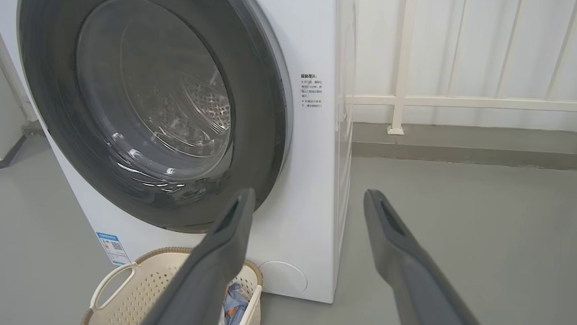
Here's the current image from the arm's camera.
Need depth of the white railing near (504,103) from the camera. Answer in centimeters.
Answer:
Roughly 102.9 centimeters.
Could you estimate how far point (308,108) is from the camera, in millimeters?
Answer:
Roughly 386 millimeters.
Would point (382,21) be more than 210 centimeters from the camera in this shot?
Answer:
No.
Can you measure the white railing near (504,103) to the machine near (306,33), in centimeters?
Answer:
Roughly 107.4 centimeters.
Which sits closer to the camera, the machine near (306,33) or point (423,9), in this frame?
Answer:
The machine near (306,33).
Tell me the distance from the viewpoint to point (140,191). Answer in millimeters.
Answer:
Roughly 526 millimeters.
